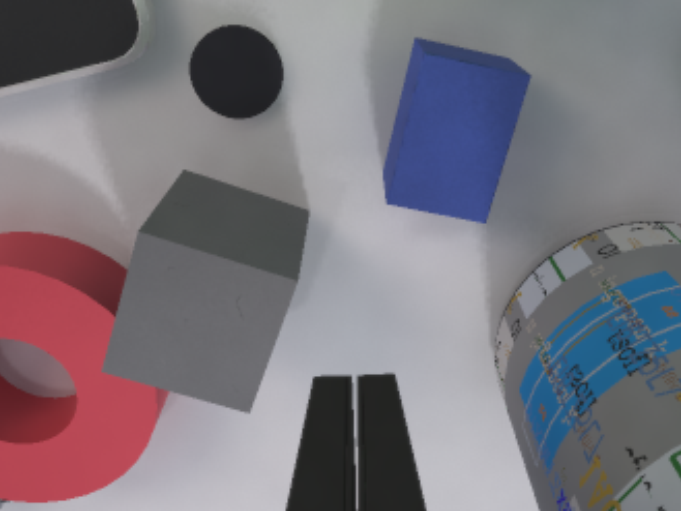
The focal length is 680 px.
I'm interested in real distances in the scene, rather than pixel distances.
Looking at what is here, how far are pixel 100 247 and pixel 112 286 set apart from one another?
0.043 feet

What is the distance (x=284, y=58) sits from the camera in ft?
0.51

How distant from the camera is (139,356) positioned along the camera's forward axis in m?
0.15

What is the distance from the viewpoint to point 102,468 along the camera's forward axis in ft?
0.61

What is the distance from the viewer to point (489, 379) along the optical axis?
0.19m

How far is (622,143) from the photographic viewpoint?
163 mm

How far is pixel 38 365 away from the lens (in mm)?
195

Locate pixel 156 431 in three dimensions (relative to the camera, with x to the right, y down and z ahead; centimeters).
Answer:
(-5.4, 5.1, 20.4)

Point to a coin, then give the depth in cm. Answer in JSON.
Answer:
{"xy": [237, 71], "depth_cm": 15.6}

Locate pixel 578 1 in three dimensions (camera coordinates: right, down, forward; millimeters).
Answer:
(54, -58, 149)

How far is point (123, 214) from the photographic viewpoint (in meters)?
0.17

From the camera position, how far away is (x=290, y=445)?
0.675 ft

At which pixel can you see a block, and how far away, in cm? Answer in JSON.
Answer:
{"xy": [208, 292], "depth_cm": 14.0}
